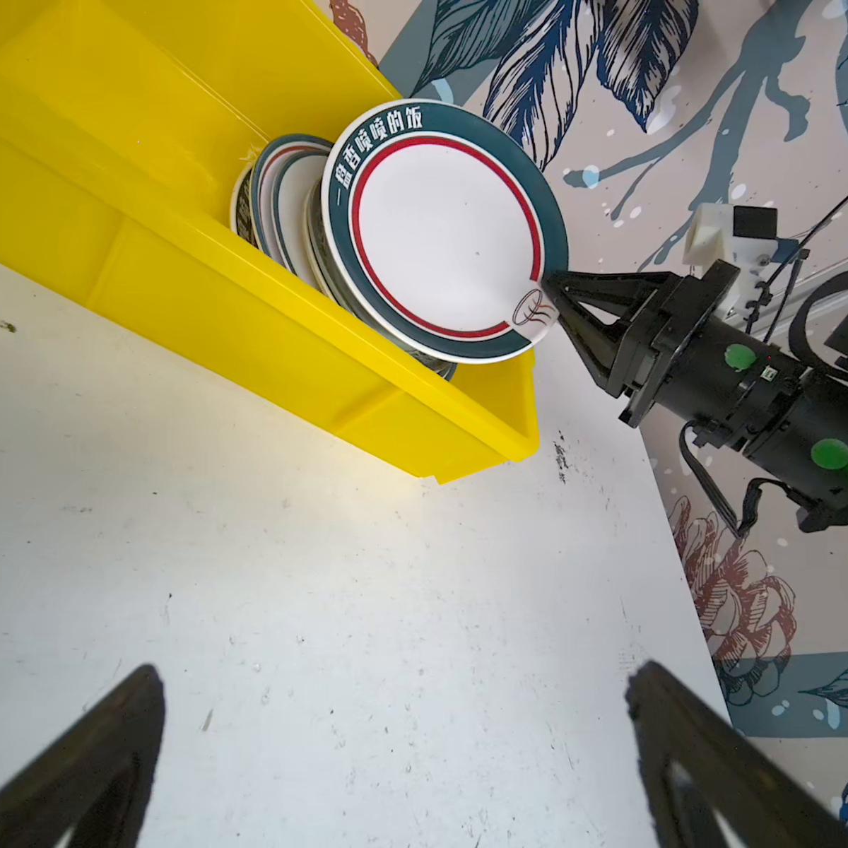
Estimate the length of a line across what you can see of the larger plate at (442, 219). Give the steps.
True size: about 18.4 cm
Opposite edges: (338, 143), (554, 321)
Size in the image = sqrt((554 - 338)^2 + (321 - 143)^2) = 280 px
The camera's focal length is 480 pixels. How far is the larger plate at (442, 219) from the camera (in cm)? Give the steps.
Distance = focal length * true size / size in the image = 480 * 18.4 / 280 = 31.5 cm
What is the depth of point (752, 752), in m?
0.070
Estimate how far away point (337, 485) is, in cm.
31.5
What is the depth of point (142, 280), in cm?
22.2
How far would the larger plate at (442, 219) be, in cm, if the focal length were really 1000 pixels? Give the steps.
Distance = focal length * true size / size in the image = 1000 * 18.4 / 280 = 65.7 cm
